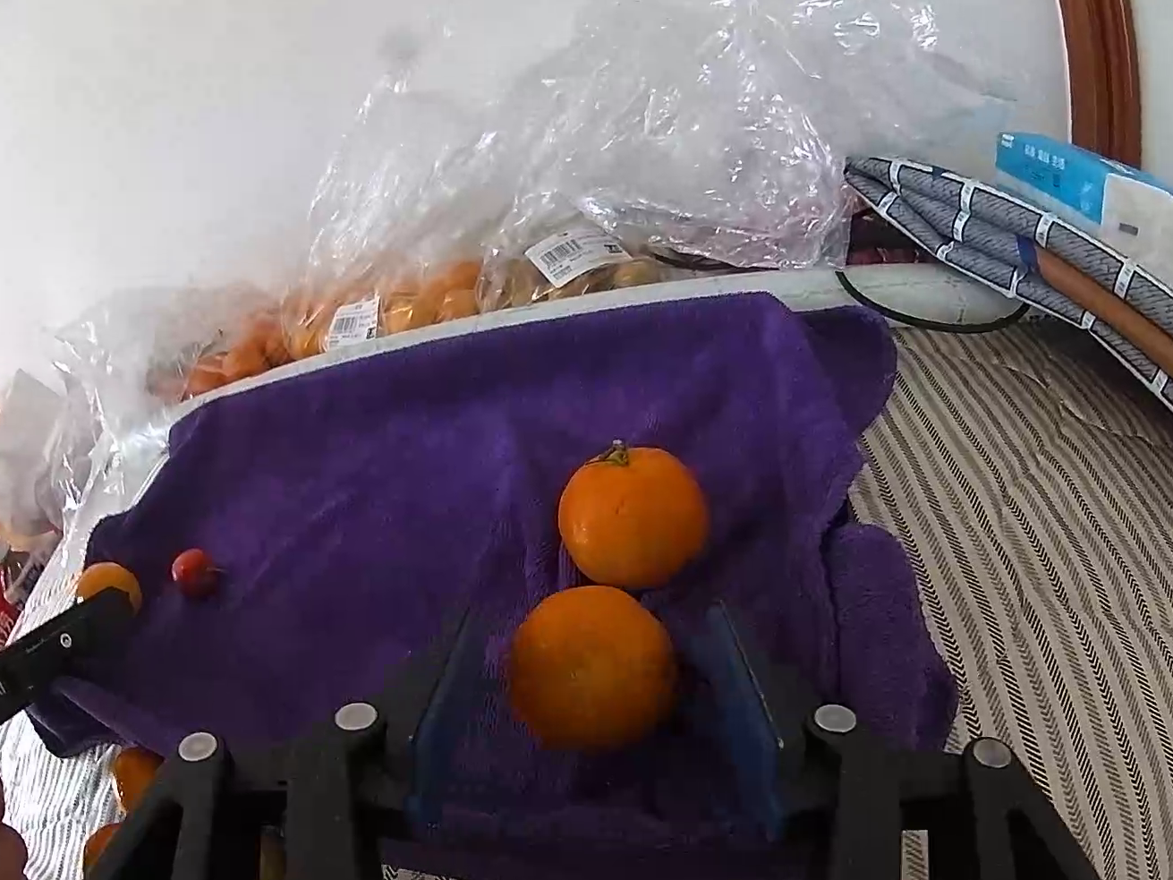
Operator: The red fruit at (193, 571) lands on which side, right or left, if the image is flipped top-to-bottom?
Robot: left
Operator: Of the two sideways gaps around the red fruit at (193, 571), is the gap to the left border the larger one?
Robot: no
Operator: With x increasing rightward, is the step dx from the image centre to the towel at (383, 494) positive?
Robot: no
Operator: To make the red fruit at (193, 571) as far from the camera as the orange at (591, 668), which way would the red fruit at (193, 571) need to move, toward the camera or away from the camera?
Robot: toward the camera
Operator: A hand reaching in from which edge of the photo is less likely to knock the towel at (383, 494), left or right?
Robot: right
